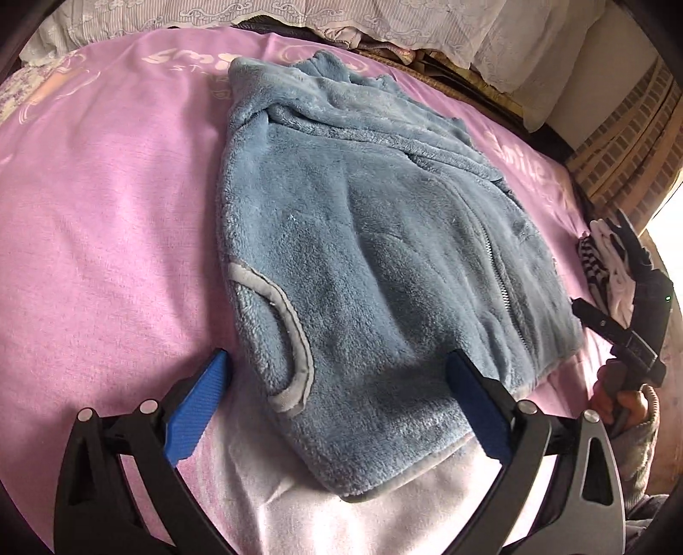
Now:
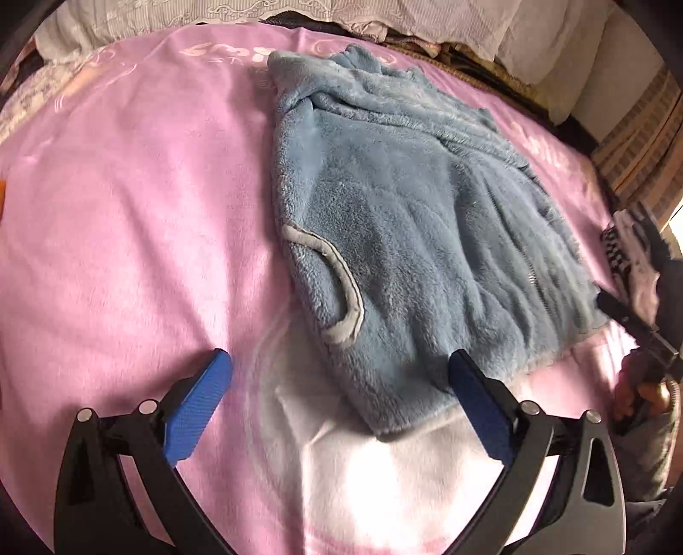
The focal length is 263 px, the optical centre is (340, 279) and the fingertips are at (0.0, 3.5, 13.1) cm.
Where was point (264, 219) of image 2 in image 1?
[209, 257]
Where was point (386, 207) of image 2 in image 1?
[342, 246]
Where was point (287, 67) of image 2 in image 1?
[246, 76]
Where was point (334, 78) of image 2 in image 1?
[293, 89]
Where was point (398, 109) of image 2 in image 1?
[363, 123]
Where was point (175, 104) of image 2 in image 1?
[126, 120]
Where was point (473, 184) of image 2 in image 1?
[443, 203]
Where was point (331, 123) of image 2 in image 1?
[287, 139]
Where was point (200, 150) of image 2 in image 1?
[145, 174]
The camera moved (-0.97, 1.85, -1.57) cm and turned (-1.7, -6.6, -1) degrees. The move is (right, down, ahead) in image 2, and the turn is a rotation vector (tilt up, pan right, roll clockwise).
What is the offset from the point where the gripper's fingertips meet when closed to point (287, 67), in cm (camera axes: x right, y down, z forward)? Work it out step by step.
Match in image 1: (246, 76)
Lens distortion: too large to triangulate
Estimated depth ~ 19.0 cm
Right of the camera ~ -5.1 cm
Down from the camera ~ -20.6 cm
From the fingertips = (right, down, depth) - fingertips = (-5.1, -20.6, 19.0) - (0.0, 3.5, 13.1) = (-5.1, -24.1, 5.9) cm
Is that point where the fingertips would close? no
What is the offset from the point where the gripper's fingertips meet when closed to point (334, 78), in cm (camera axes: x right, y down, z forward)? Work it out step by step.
Match in image 1: (293, 89)
Lens distortion: too large to triangulate
Estimated depth ~ 17.9 cm
Right of the camera ~ -0.5 cm
Down from the camera ~ -17.5 cm
From the fingertips = (right, down, depth) - fingertips = (-0.5, -17.5, 17.9) - (0.0, 3.5, 13.1) = (-0.5, -21.0, 4.8) cm
Is that point where the fingertips would close? no
